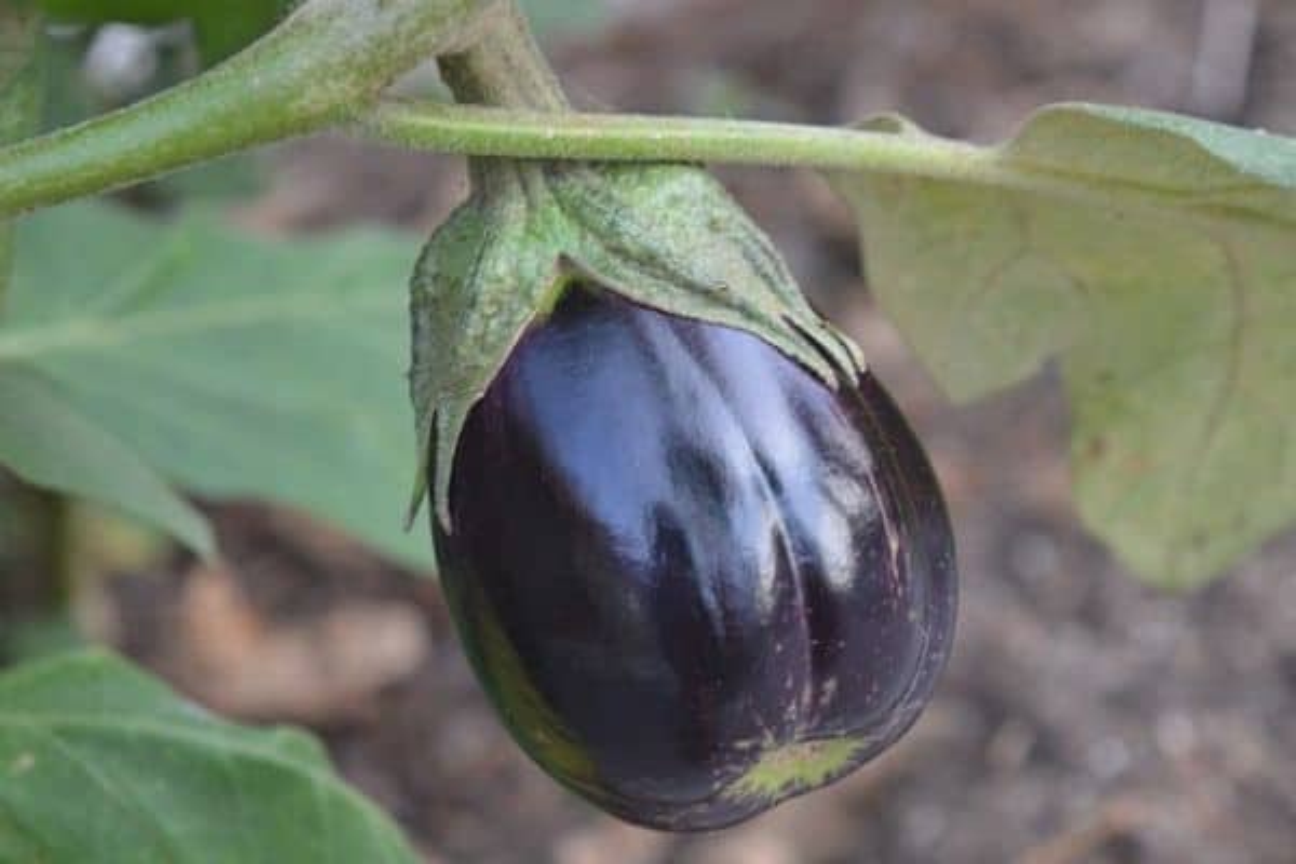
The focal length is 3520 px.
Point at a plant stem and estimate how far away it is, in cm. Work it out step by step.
Location: (662, 141)
Opposite edges: (359, 124), (986, 158)
Size in the image = √((986 - 359)² + (158 - 124)²) = 628 px
Physical size ≈ 12.3 cm
Distance = focal length × physical size / size in the image = 3520 × 12.3 / 628 = 68.9 cm
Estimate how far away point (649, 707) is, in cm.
69.1
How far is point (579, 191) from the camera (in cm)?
70.6
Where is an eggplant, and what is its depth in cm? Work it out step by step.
Location: (692, 562)
Opposite edges: (506, 363), (873, 752)
Size in the image = √((873 - 506)² + (752 - 363)²) = 535 px
Physical size ≈ 10.5 cm
Distance = focal length × physical size / size in the image = 3520 × 10.5 / 535 = 69.1 cm
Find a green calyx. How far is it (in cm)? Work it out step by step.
Location: (601, 251)
Opposite edges: (411, 312), (770, 243)
Size in the image = √((770 - 411)² + (312 - 243)²) = 366 px
Physical size ≈ 7.3 cm
Distance = focal length × physical size / size in the image = 3520 × 7.3 / 366 = 70.2 cm
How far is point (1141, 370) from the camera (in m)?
0.86
